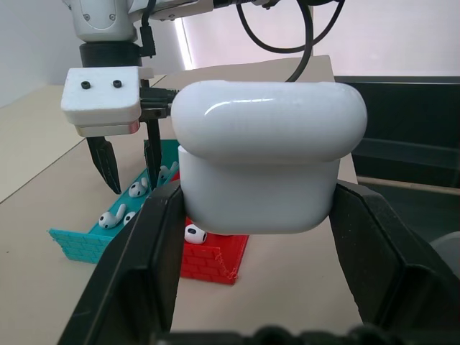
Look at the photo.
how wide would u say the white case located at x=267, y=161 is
45mm

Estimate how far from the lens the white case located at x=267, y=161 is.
74mm

